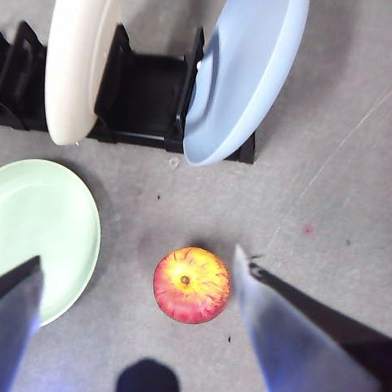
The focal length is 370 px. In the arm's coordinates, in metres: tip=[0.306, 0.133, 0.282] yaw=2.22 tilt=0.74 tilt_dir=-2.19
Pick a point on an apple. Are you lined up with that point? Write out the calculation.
Apple: pixel (192, 285)
Where the gripper would land, going straight down: (201, 299)
Offset right in the image ~ -0.007 m
Offset up in the image ~ 0.012 m
Image right, in the arm's axes = (cos(yaw), sin(yaw)) = (cos(2.22), sin(2.22)) = (-0.605, 0.797)
Image up, in the arm's axes = (-sin(yaw), cos(yaw)) = (-0.797, -0.605)
Move = offset right * image right + offset up * image up = -0.007 * (-0.605, 0.797) + 0.012 * (-0.797, -0.605) = (-0.005, -0.013) m
New position = tip + move = (0.306, 0.133) + (-0.005, -0.013) = (0.301, 0.120) m
Distance to move = sqrt((-0.005)**2 + (-0.013)**2) = 0.014 m
Lined up (within 0.02 m)? 0.014 < 0.02, so yes
